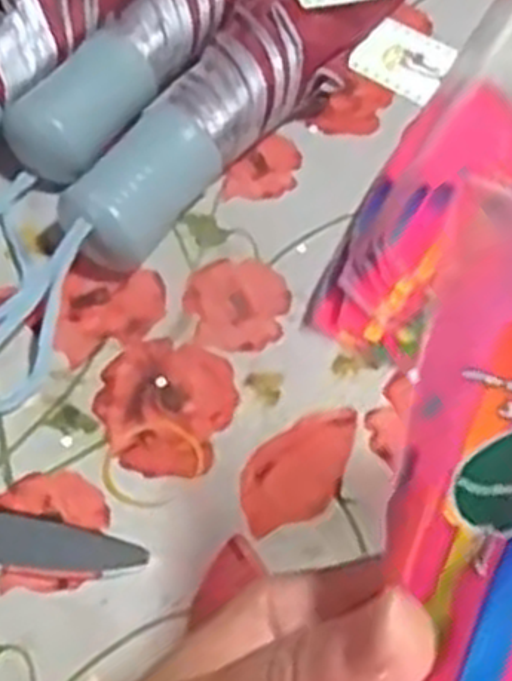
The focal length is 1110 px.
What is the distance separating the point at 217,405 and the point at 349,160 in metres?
0.13

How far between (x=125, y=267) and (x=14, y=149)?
0.07 metres

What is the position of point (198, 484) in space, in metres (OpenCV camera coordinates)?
(-0.019, 0.047, 0.370)

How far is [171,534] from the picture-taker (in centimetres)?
35.9

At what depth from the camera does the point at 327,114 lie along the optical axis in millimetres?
466

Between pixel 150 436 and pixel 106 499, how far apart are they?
0.03 metres

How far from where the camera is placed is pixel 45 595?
1.140 ft

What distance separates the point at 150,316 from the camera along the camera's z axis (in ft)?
1.34

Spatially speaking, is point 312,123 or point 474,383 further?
point 312,123

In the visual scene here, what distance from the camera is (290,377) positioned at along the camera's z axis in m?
0.39

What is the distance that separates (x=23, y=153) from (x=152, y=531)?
159 mm

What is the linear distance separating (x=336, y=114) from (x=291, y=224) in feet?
0.21

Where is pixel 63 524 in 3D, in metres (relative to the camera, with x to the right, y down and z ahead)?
(-0.061, 0.058, 0.360)

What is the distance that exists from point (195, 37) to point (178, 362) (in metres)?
0.15

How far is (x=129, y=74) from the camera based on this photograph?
438 millimetres

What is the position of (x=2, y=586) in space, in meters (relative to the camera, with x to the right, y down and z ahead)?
(-0.077, 0.075, 0.349)

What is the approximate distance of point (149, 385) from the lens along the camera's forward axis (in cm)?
39.2

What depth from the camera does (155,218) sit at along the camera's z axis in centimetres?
41.1

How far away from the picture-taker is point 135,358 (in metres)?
0.40
